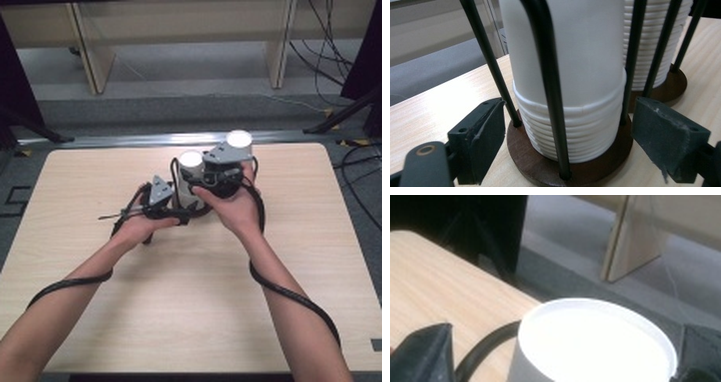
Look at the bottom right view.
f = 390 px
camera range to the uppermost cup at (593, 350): 5.2 inches
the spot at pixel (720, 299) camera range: 66.2 inches
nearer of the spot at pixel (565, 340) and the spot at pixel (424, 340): the spot at pixel (424, 340)
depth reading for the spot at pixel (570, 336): 5.4 inches
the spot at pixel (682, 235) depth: 57.9 inches
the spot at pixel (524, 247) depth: 74.0 inches
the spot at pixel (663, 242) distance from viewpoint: 75.8 inches
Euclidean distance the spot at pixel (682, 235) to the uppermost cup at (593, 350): 56.2 inches
